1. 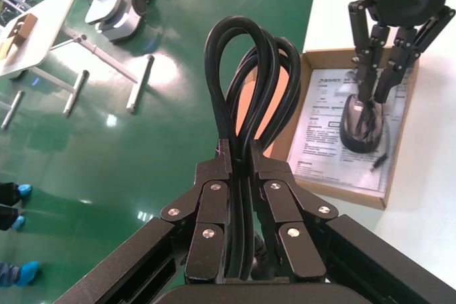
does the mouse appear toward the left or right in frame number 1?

right

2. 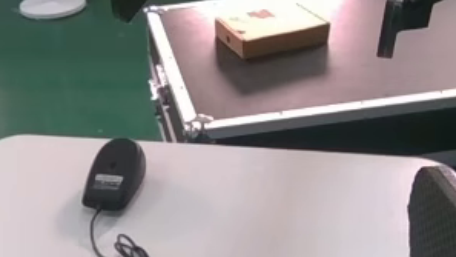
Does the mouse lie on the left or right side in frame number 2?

left

